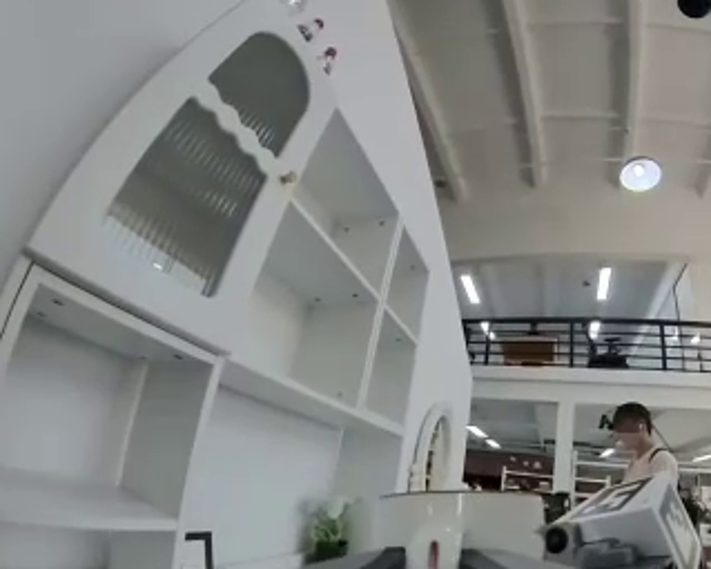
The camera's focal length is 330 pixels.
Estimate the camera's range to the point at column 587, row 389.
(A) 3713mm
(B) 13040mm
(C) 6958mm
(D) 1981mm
A
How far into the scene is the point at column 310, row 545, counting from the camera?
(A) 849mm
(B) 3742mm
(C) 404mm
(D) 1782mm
A
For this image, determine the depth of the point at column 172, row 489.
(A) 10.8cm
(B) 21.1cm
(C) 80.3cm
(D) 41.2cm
D
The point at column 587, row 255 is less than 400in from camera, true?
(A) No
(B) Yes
B
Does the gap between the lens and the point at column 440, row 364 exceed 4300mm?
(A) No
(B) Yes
A
